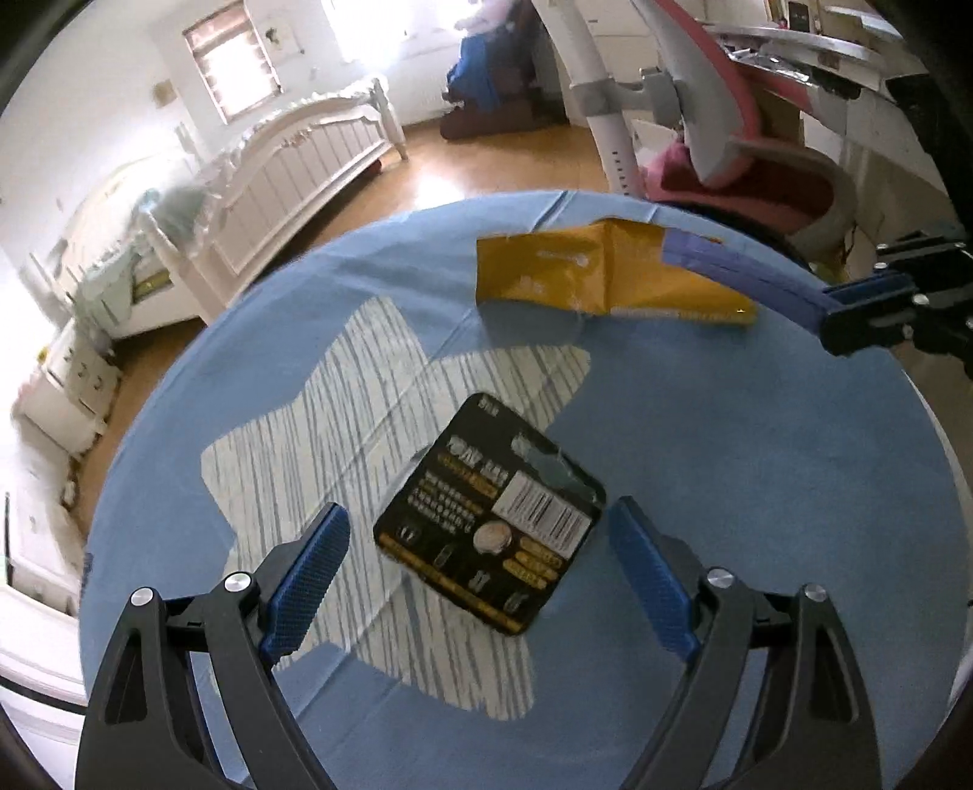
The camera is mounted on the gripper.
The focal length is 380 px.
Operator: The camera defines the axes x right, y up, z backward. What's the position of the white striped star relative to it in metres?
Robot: [-0.062, -0.015, -0.161]
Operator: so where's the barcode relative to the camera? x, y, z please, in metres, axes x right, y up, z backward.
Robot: [0.021, -0.035, -0.114]
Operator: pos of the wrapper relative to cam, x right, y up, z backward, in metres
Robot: [0.055, 0.056, -0.146]
